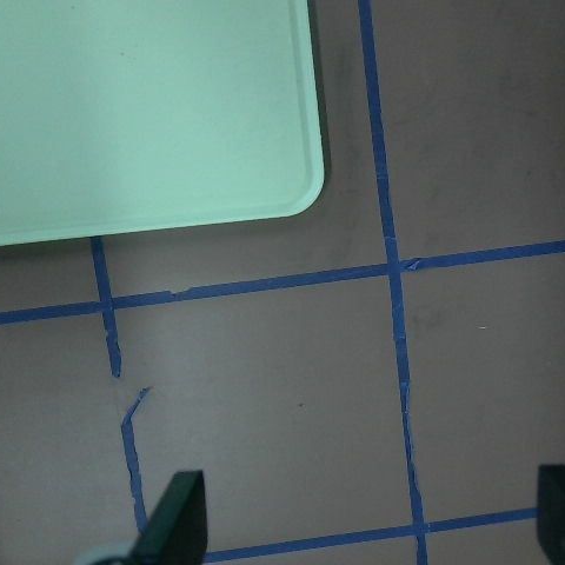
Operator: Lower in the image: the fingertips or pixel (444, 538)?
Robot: Pixel (444, 538)
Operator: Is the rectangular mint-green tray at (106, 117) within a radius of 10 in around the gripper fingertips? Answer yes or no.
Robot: No
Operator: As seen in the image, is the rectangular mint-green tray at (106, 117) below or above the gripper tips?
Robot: Above
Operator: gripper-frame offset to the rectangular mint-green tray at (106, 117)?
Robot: Left: 7.5 in / up: 6.4 in / forward: 11.6 in
